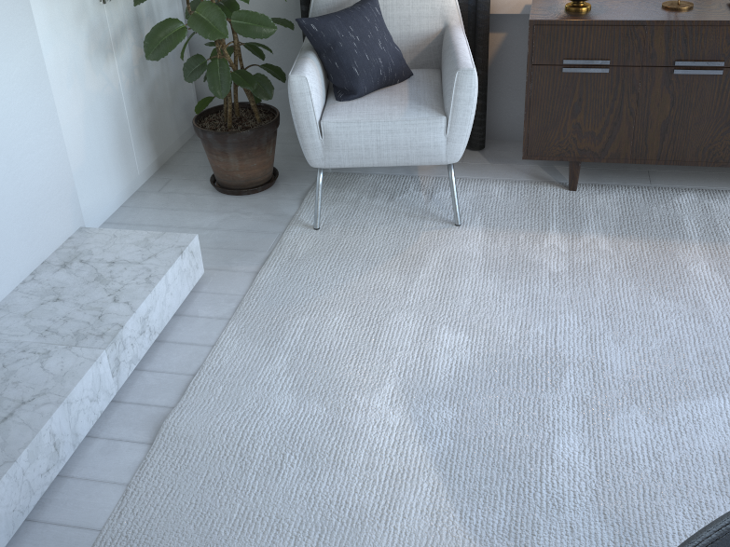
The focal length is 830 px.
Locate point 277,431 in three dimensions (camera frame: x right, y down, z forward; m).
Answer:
(-0.20, 0.36, 1.90)

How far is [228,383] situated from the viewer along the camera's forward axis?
207 centimetres

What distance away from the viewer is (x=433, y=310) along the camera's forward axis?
2306 mm

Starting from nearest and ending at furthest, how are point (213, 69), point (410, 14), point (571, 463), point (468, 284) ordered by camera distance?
point (571, 463), point (468, 284), point (213, 69), point (410, 14)

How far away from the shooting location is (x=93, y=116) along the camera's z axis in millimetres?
2750

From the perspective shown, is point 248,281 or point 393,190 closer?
point 248,281

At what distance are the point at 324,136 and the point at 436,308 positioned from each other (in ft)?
2.25

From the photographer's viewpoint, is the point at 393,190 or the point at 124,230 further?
the point at 393,190

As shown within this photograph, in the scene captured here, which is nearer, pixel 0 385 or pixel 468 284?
pixel 0 385

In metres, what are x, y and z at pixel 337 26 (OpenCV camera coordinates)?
(-0.09, -0.79, 2.64)

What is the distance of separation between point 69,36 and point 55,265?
0.76 m

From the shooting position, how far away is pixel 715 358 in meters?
2.06

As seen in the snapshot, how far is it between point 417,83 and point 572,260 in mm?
807

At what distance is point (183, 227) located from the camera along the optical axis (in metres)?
2.83

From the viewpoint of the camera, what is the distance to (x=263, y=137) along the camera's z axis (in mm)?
2922

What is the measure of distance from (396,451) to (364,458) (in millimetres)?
74

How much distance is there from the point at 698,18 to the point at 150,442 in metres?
2.02

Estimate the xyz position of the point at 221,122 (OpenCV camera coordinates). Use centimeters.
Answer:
(-52, -55, 299)

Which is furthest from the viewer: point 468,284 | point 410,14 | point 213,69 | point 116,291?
point 410,14

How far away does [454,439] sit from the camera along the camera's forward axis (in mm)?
1863

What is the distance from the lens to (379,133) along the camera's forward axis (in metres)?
2.58

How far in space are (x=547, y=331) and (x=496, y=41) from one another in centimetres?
142

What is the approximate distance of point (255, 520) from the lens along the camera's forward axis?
5.55ft
